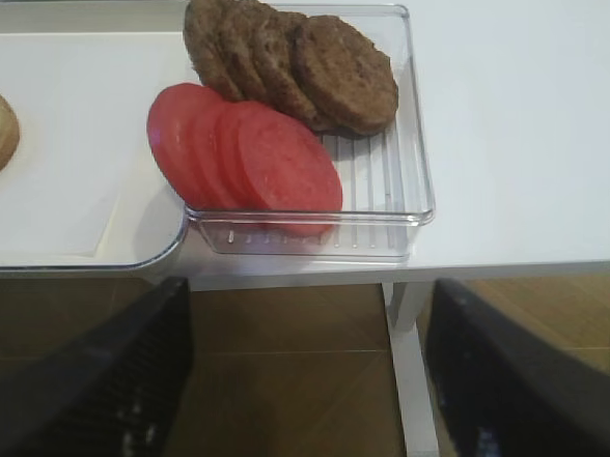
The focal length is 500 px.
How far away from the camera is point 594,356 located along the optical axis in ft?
3.435

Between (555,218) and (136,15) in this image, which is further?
(136,15)

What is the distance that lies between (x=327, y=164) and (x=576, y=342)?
0.969 meters

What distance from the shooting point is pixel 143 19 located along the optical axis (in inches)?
16.61

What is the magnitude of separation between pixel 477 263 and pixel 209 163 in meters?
0.165

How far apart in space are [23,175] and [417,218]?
0.854ft

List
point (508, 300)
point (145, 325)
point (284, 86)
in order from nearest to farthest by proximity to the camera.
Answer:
point (145, 325) < point (284, 86) < point (508, 300)

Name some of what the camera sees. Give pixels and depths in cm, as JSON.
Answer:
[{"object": "white table leg", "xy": [413, 372], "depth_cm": 102.2}]

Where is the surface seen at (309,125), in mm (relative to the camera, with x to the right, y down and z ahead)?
(3, -67, 325)

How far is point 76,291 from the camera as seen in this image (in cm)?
118.4

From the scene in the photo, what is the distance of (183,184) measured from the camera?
0.848ft

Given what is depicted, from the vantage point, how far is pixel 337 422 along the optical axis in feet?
3.336

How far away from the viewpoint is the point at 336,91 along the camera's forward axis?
0.315 m

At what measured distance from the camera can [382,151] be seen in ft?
1.146

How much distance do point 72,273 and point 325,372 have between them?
2.809ft

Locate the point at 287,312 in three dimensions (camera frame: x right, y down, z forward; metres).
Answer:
(-0.038, 0.189, 1.147)

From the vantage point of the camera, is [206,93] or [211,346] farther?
[211,346]

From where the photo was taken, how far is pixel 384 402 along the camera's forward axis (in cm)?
103.0
